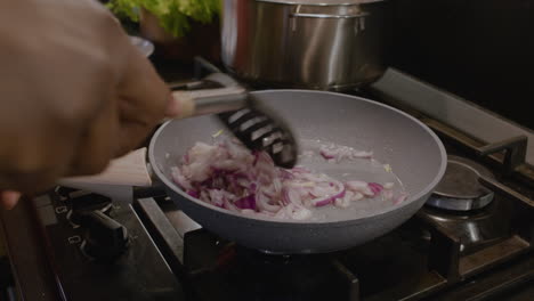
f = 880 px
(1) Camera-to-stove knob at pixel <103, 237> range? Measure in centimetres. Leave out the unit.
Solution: 71.6
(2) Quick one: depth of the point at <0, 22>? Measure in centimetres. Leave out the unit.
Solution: 49.8
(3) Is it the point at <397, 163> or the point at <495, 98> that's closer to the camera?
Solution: point at <397, 163>
